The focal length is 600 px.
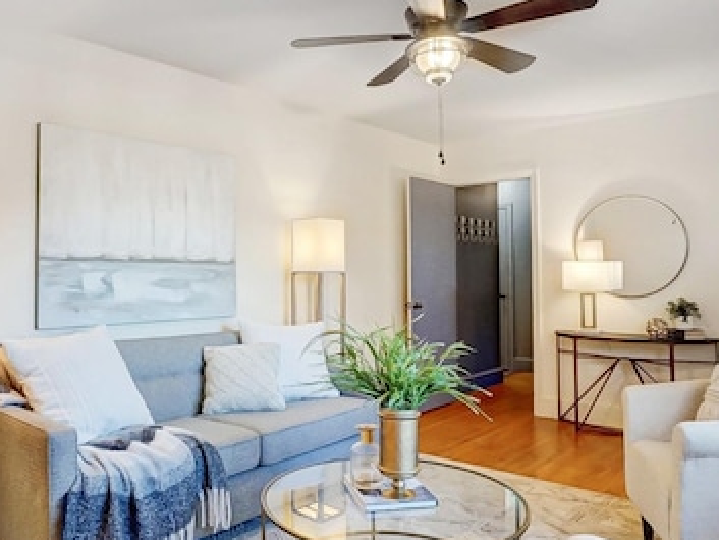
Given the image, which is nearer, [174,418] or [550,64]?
[174,418]

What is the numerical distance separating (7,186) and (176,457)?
1.57 metres

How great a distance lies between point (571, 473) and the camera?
3799mm

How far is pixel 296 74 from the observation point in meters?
3.71

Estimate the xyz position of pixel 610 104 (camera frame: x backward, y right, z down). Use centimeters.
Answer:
(-477, 185, -125)

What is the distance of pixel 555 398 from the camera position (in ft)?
17.4

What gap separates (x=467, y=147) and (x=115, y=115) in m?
3.50

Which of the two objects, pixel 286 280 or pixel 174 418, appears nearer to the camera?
pixel 174 418

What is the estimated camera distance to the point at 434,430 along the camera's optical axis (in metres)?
4.72

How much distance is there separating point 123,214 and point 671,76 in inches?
141

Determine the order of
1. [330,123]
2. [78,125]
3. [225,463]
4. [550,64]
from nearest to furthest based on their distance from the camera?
[225,463] < [78,125] < [550,64] < [330,123]

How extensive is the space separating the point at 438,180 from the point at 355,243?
1.35m

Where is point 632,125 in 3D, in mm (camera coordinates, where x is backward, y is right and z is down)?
(-4925, 2074, -1129)

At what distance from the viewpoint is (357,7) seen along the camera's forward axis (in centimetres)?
283

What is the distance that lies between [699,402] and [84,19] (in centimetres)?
339

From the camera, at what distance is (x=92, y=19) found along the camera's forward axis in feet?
9.14

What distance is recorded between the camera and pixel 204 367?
3.26 metres

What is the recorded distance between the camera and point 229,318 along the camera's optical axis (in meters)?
3.80

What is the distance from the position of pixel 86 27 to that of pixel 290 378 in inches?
85.6

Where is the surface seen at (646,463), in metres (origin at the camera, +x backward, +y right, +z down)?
(-2.65, 1.15, 0.79)

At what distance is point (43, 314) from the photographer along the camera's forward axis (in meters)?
2.84

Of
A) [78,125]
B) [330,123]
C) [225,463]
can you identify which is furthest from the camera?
[330,123]

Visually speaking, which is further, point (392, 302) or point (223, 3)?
point (392, 302)
